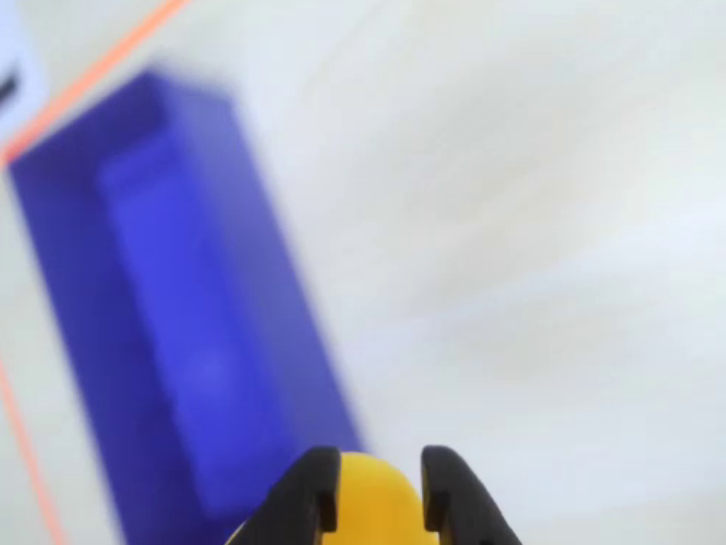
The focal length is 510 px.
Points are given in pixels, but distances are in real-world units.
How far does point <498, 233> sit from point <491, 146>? Close to 3.9 centimetres.
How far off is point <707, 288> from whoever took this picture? It's about 20.4 centimetres away.
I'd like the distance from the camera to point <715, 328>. Looks like 20.2 centimetres.
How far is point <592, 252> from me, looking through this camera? It's about 21.8 centimetres away.
